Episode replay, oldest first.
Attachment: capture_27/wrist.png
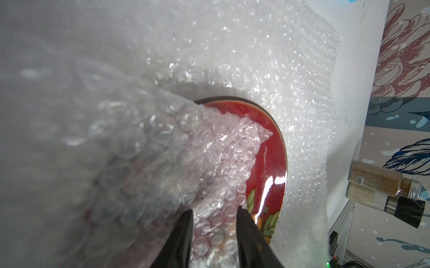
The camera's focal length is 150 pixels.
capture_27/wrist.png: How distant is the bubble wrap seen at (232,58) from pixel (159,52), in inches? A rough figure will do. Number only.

2

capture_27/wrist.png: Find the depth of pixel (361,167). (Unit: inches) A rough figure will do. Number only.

16

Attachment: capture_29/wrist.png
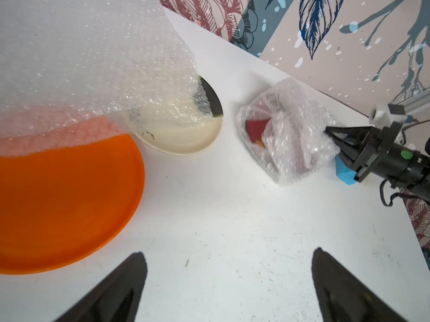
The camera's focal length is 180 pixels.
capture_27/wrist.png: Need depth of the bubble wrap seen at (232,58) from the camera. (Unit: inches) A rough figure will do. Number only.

4

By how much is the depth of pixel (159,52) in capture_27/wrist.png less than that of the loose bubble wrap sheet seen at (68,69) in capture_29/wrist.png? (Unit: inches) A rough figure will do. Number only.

5

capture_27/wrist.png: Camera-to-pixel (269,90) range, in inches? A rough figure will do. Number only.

5

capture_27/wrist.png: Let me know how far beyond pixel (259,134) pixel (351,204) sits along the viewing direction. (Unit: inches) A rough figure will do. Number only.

16

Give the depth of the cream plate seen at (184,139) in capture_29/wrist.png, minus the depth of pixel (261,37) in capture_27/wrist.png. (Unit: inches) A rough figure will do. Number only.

6

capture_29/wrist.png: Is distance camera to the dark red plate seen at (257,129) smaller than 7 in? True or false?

false

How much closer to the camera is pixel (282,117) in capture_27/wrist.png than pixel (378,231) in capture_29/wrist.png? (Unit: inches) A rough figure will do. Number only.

10

